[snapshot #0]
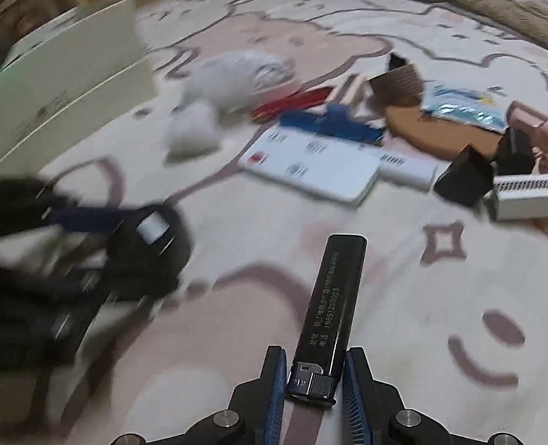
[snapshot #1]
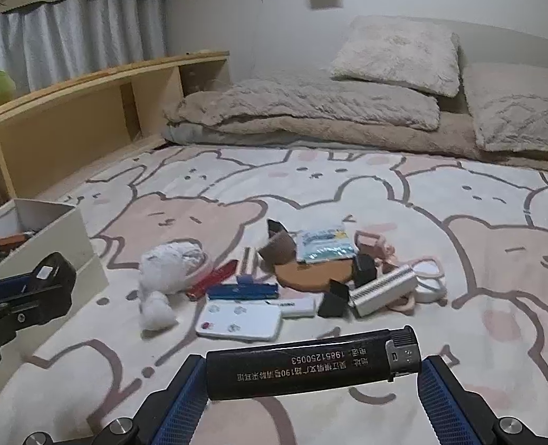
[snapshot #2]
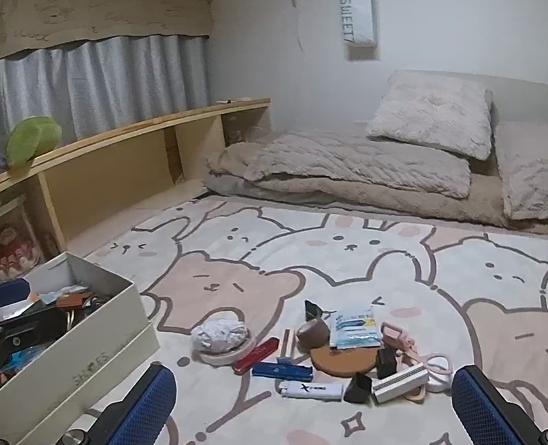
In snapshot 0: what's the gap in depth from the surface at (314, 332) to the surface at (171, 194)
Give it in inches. About 3.3 in.
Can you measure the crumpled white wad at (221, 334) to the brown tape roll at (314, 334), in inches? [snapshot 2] 5.2 in or so.
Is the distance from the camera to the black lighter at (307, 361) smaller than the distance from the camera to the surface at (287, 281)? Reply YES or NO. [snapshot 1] YES.
